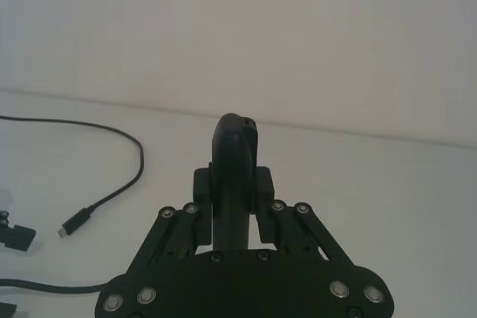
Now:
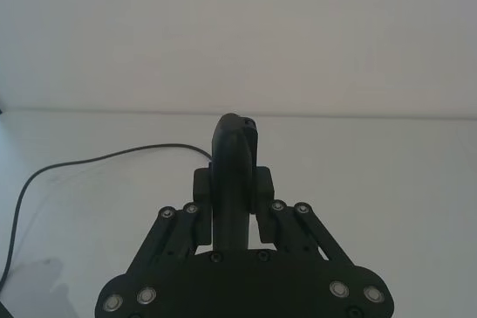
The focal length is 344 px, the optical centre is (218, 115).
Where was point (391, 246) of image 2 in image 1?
hidden
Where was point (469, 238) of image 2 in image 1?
[360, 212]
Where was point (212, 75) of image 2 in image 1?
[149, 66]
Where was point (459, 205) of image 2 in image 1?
[353, 189]
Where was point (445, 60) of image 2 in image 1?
[350, 83]
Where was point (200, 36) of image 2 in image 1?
[145, 25]
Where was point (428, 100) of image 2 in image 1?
[334, 116]
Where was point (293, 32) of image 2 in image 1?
[233, 37]
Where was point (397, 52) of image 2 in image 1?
[315, 70]
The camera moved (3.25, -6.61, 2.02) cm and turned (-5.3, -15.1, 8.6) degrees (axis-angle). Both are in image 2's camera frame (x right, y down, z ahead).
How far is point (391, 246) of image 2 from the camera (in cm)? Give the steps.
In image 1: hidden, so can't triangulate
Depth by eye ≈ 30.0 cm
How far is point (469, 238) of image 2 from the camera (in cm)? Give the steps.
In image 1: (360, 212)
Lens distortion: small
With the camera's turn undone = (360, 212) rotated by (5.3, 15.1, -8.6) degrees = (491, 159)
Shift in y = 159 − 238 = -79 px
Pixels from centre = 159 − 115 = 44 px
Depth = (focal length × move down − pixels from centre × move ahead) / shift = (344 × (-6.61) − 44 × 2.02) / (-79) = (-2273.84 − 88.88) / (-79) = -2362.72 / (-79) = 29.9 cm
